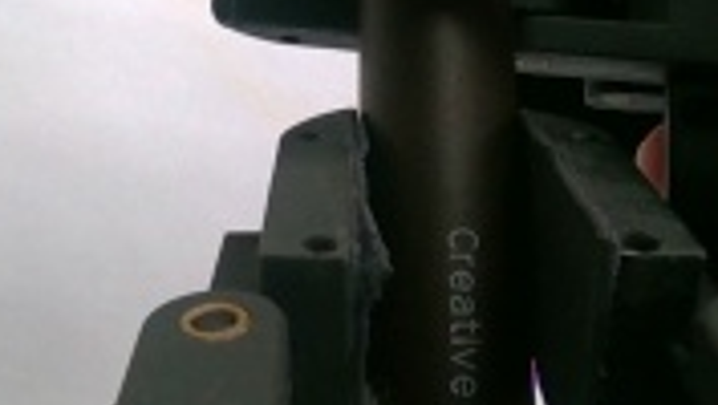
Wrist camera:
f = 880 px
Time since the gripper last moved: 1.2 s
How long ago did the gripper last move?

1.2 seconds ago

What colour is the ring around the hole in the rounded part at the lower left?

The ring is a golden brass colour.

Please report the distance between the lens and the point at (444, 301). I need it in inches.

That's 3.5 inches.

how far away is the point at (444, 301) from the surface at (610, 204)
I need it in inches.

Somewhere around 0.8 inches.

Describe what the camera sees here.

A dark cylindrical object with the word "Creative" printed along it stands between two dark gripper jaws. The jaws have small holes in them, and one has a rough, ragged inner edge. Behind them on the left is a plain pale surface, with more dark parts at the top and right.

